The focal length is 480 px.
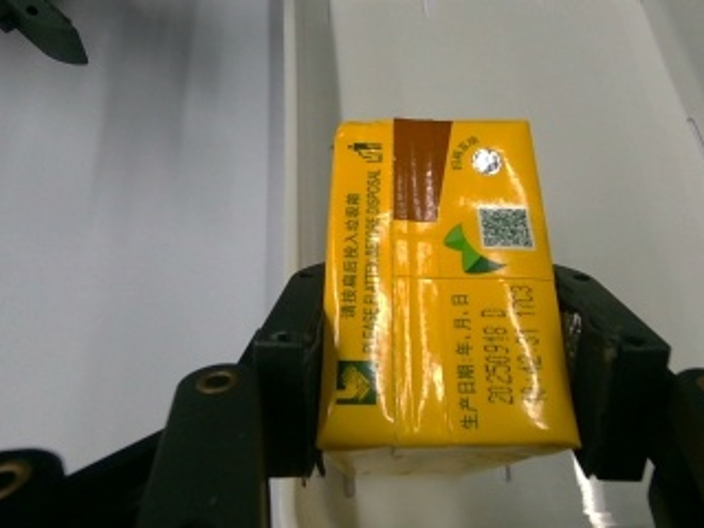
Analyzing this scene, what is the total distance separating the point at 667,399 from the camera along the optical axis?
0.209ft

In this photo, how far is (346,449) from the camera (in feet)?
0.237

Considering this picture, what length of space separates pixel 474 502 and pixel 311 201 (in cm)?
12.5

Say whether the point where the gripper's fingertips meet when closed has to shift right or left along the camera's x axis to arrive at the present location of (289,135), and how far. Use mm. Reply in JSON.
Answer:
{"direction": "left", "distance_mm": 42}

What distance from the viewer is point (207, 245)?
0.712 ft

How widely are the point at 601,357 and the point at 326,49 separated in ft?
0.738

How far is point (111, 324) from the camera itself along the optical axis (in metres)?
0.205

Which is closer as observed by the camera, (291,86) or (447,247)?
(447,247)

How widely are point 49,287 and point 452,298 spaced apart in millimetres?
198

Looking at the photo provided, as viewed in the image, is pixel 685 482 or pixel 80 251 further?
pixel 80 251

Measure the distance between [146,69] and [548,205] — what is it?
0.722ft

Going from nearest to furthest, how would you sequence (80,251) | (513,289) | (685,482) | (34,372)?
(685,482) < (513,289) < (34,372) < (80,251)

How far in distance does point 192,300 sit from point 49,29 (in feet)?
0.348

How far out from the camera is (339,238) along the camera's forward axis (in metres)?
0.086

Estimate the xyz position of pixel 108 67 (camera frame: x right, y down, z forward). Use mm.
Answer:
(-130, -106, 267)

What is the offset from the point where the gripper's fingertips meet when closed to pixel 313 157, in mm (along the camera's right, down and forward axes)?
(-34, -52, 93)

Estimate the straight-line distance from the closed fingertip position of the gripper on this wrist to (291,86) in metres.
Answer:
0.126

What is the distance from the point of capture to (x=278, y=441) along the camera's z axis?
0.075m

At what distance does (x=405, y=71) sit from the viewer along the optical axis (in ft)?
0.816

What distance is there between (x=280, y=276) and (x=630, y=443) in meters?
0.158

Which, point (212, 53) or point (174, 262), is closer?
point (174, 262)

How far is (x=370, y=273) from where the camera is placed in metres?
0.082

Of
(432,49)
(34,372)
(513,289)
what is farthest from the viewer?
(432,49)

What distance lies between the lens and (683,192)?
0.204 metres

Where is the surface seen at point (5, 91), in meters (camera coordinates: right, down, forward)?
(-0.179, -0.090, 0.263)

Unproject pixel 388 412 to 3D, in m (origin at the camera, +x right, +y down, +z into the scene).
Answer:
(0.006, 0.023, 0.072)

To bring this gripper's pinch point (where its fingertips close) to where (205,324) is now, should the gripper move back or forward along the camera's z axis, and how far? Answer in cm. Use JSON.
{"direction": "forward", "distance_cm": 9.0}
